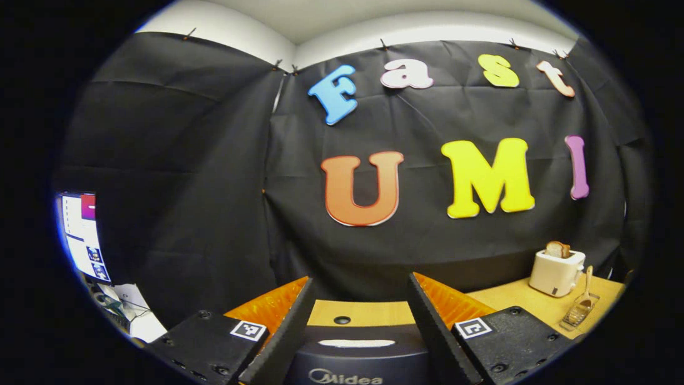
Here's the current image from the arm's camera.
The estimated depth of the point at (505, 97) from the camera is 0.48 meters.
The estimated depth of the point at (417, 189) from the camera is 0.61 meters.
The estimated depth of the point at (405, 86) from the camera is 0.67 meters.
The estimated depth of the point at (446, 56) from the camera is 0.59 meters.
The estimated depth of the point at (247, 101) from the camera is 0.78 meters.
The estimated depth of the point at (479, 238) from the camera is 0.51 meters.
